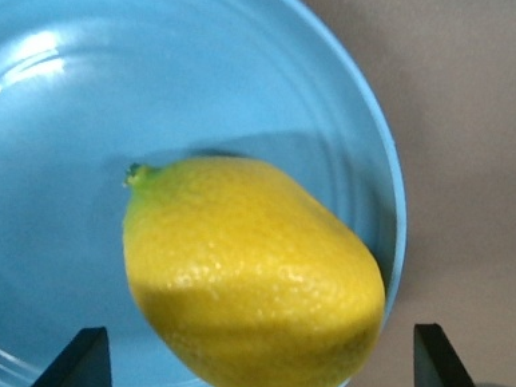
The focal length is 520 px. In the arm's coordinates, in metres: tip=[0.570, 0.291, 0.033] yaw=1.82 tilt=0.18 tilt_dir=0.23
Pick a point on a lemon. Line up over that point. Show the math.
Lemon: pixel (254, 283)
Going straight down, the gripper lands at: (263, 332)
Offset right in the image ~ 0.001 m
Offset up in the image ~ 0.035 m
Image right, in the arm's axes = (cos(yaw), sin(yaw)) = (cos(1.82), sin(1.82)) = (-0.247, 0.969)
Image up, in the arm's axes = (-sin(yaw), cos(yaw)) = (-0.969, -0.247)
Move = offset right * image right + offset up * image up = 0.001 * (-0.247, 0.969) + 0.035 * (-0.969, -0.247) = (-0.034, -0.008) m
Goal = tip + move = (0.570, 0.291) + (-0.034, -0.008) = (0.536, 0.283) m
Length of the move = sqrt((-0.034)**2 + (-0.008)**2) = 0.035 m
Already lined up (within 0.02 m)? 0.035 >= 0.02, so no
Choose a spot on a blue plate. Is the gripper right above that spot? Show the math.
Blue plate: pixel (2, 157)
Going straight down, the gripper lands at: (263, 332)
Offset right in the image ~ -0.089 m
Offset up in the image ~ 0.051 m
Image right, in the arm's axes = (cos(yaw), sin(yaw)) = (cos(1.82), sin(1.82)) = (-0.247, 0.969)
Image up, in the arm's axes = (-sin(yaw), cos(yaw)) = (-0.969, -0.247)
Move = offset right * image right + offset up * image up = -0.089 * (-0.247, 0.969) + 0.051 * (-0.969, -0.247) = (-0.027, -0.099) m
Goal = tip + move = (0.570, 0.291) + (-0.027, -0.099) = (0.543, 0.192) m
Length of the move = sqrt((-0.027)**2 + (-0.099)**2) = 0.103 m
Lined up (within 0.02 m)? 0.103 >= 0.02, so no
